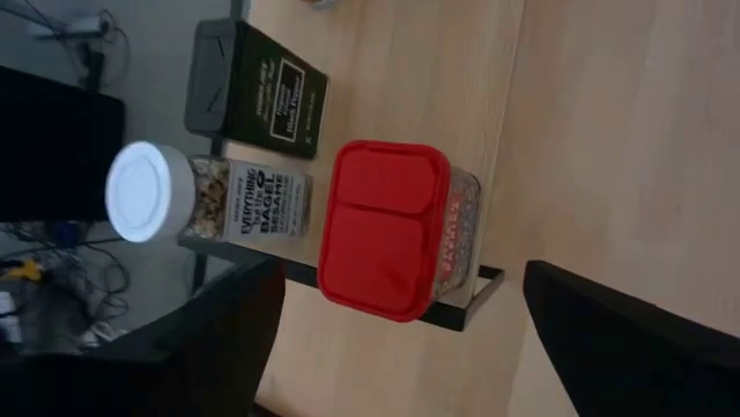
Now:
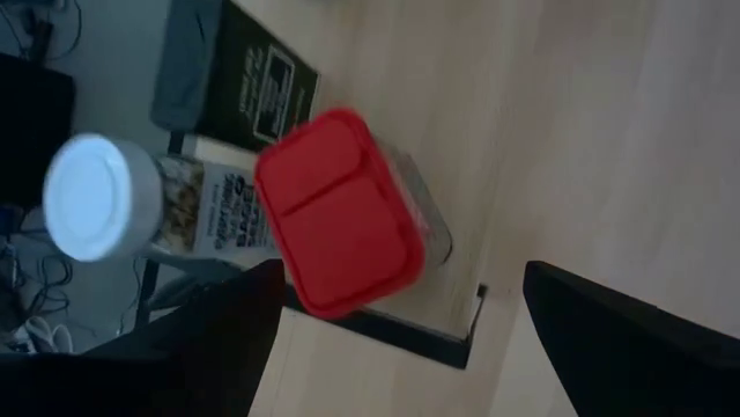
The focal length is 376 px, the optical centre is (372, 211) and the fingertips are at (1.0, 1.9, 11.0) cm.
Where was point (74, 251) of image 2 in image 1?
[129, 235]
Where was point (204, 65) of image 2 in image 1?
[225, 78]
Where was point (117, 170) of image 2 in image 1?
[159, 169]
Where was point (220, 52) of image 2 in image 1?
[237, 66]
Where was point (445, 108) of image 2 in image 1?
[442, 98]
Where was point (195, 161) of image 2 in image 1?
[222, 159]
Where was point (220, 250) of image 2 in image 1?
[246, 235]
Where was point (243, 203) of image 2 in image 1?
[265, 194]
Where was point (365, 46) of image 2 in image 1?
[367, 49]
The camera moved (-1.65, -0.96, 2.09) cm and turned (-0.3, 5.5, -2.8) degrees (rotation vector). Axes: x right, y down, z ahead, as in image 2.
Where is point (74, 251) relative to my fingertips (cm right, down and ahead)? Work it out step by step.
In image 1: (129, 235)
Lens distortion: small
Without the rotation = (129, 235) rotated by (0.3, -5.5, 2.8) degrees = (73, 221)
Parallax in y = 221 - 251 = -30 px
Pixels from centre = 221 - 211 = 10 px
Depth = (focal length × move down - pixels from centre × move ahead) / parallax = (376 × (-0.96) - 10 × 2.09) / (-30) = (-360.96 - 20.9) / (-30) = -381.86 / (-30) = 12.7 cm
Right of the camera = (x - centre x) × depth / focal length = (74 - 372) × 12.7 / 376 = -10.1 cm
Down from the camera = (y - centre y) × depth / focal length = (251 - 211) × 12.7 / 376 = 1.4 cm
From the fingertips = (right, down, depth) - fingertips = (-10.1, 1.4, 12.7) - (1.0, 1.9, 11.0) = (-11.1, -0.5, 1.7) cm
Is that point where the fingertips would close? no
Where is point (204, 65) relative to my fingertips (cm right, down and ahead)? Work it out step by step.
In image 1: (225, 78)
Lens distortion: small
Without the rotation = (225, 78) rotated by (0.3, -5.5, 2.8) degrees = (188, 62)
Parallax in x = 188 - 204 = -16 px
Pixels from centre = 188 - 372 = -184 px
Depth = (focal length × move right - pixels from centre × move ahead) / parallax = (376 × (-1.65) - (-184) × 2.09) / (-16) = (-620.4 - (-384.56)) / (-16) = -235.84 / (-16) = 14.7 cm
Right of the camera ≈ -6.7 cm
Down from the camera ≈ -5.8 cm
From the fingertips = (right, down, depth) - fingertips = (-6.7, -5.8, 14.7) - (1.0, 1.9, 11.0) = (-7.7, -7.7, 3.7) cm
Is that point where the fingertips would close? no
